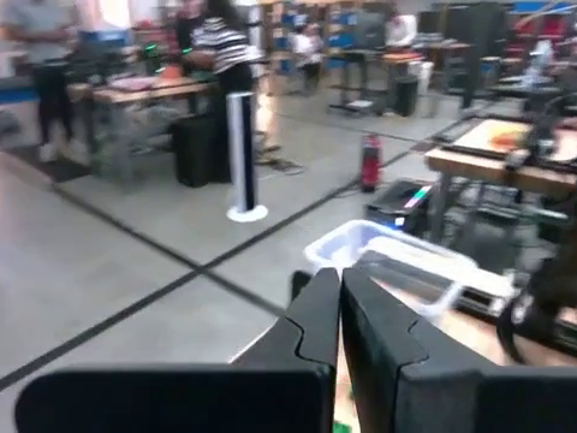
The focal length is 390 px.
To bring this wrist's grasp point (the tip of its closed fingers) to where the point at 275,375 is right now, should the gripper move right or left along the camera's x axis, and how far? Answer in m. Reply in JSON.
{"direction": "left", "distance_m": 0.016}

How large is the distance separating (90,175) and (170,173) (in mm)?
782

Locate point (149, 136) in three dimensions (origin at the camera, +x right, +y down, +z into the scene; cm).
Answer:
(-133.0, -76.8, 381.1)

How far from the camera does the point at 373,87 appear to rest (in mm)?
5830

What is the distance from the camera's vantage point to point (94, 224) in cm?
303.5

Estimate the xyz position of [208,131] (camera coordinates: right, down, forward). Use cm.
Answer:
(-70.2, -74.8, 348.5)

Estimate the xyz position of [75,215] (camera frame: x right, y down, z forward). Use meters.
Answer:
(-1.691, -0.004, 3.160)

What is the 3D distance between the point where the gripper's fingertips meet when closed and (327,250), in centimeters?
62.8

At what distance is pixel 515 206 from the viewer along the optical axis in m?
2.77

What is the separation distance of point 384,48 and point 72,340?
5080 mm

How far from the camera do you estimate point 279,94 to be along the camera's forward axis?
6.09 meters

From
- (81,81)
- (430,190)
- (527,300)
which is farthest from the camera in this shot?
(81,81)

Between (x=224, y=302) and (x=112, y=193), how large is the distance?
1.98 m

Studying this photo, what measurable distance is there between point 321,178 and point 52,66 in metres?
2.77

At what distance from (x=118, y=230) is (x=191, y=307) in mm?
1157

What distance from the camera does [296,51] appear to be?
5548 mm

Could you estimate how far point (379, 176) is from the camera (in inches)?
143.01

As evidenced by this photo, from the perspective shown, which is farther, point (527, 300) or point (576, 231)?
point (527, 300)

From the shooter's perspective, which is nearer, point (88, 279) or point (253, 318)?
point (253, 318)

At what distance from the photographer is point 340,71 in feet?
19.46

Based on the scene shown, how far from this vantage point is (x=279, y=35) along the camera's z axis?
17.948 ft

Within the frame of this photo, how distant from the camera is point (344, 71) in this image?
5.86 m

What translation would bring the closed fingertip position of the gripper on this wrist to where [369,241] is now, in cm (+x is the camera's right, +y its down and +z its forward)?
(15.1, 3.0, 68.2)

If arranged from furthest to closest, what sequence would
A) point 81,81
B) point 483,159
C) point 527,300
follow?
1. point 81,81
2. point 483,159
3. point 527,300

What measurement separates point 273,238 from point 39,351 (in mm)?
1524

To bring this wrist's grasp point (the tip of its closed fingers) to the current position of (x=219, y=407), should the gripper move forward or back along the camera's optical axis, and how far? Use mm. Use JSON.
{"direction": "back", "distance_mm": 74}

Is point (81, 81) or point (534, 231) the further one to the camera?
point (81, 81)
